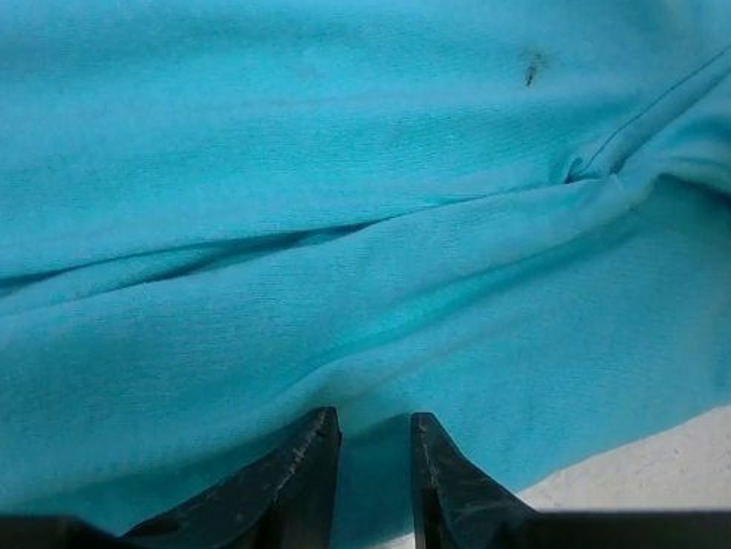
Q: whats the distance to the cloth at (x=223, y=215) from the gripper fingers
A: 2.5 in
